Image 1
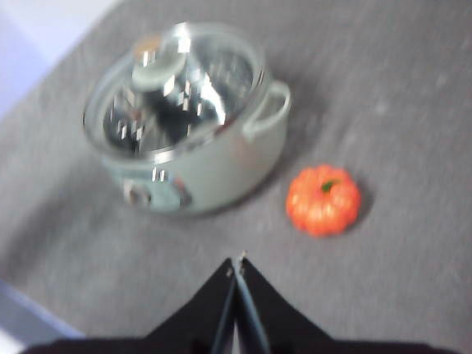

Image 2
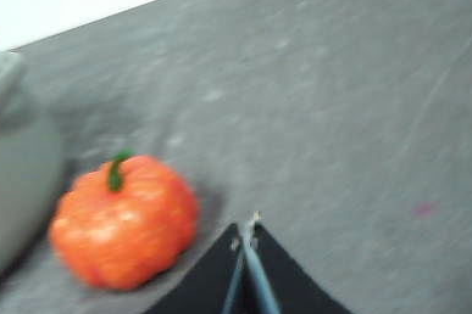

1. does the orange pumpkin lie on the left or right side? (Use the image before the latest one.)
Right.
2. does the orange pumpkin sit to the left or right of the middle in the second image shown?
Left.
